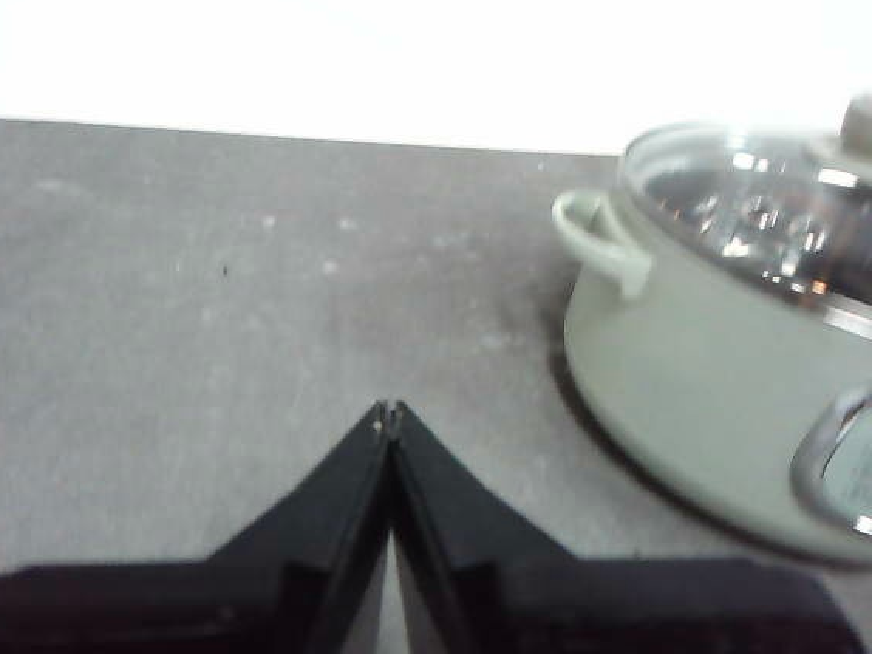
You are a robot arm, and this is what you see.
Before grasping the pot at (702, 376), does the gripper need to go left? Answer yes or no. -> No.
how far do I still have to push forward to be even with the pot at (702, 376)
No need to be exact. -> 0.17 metres.
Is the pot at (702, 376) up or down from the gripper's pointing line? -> Down.
